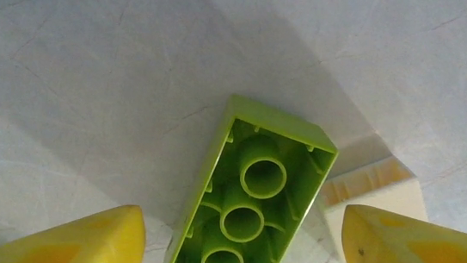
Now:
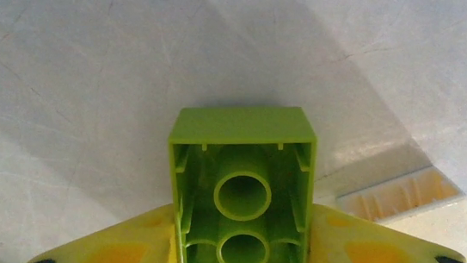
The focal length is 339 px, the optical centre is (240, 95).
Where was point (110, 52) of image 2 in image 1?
[119, 56]
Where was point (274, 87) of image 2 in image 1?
[259, 87]
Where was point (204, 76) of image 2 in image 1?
[199, 77]
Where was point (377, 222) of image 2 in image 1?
[346, 202]
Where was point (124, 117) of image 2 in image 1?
[129, 113]
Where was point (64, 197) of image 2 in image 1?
[73, 185]
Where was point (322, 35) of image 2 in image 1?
[300, 44]
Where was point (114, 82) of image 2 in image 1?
[122, 82]
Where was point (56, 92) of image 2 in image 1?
[70, 90]
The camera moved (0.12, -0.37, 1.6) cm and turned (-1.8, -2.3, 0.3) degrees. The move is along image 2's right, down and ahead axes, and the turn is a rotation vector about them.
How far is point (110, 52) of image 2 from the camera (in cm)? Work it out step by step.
Same point in image 1: (119, 56)
Lens distortion: small
Without the rotation = (119, 56) rotated by (1.8, 2.3, -0.3) degrees = (133, 46)
Disparity in x = 133 - 110 = 23 px
Pixels from centre = 133 - 240 = -107 px
Depth = (focal length · move right - pixels from centre · move ahead) / disparity = (339 · 0.12 - (-107) · 1.6) / 23 = (40.68 - (-171.2)) / 23 = 211.88 / 23 = 9.2 cm
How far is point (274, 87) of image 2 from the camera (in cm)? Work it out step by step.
Same point in image 1: (259, 87)
Lens distortion: small
Without the rotation = (259, 87) rotated by (1.8, 2.3, -0.3) degrees = (273, 76)
Disparity in y = 76 - 87 = -11 px
Pixels from centre = 76 - 95 = -19 px
Depth = (focal length · move down - pixels from centre · move ahead) / disparity = (339 · (-0.37) - (-19) · 1.6) / (-11) = (-125.43 - (-30.4)) / (-11) = -95.03 / (-11) = 8.6 cm
